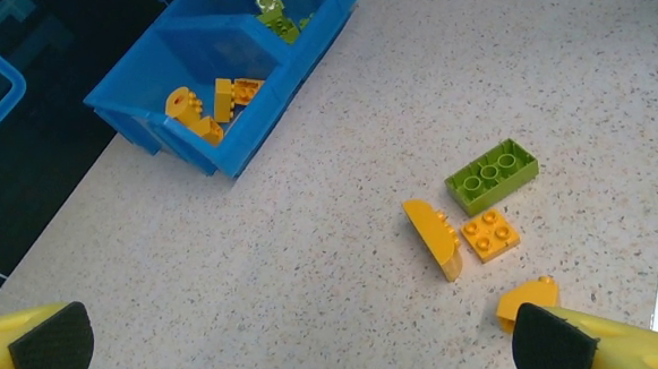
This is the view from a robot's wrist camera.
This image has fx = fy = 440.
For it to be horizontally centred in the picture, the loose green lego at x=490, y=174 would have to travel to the left.
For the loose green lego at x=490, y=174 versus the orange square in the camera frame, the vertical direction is up.
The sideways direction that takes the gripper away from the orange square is left.
